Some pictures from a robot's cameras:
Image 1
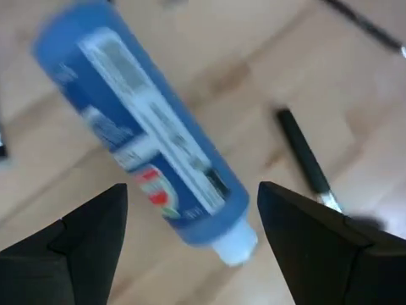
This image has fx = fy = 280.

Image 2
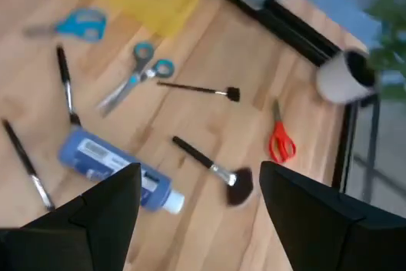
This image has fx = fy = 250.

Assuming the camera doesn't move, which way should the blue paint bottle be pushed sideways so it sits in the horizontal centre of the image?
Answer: right
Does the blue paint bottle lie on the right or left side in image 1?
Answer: left
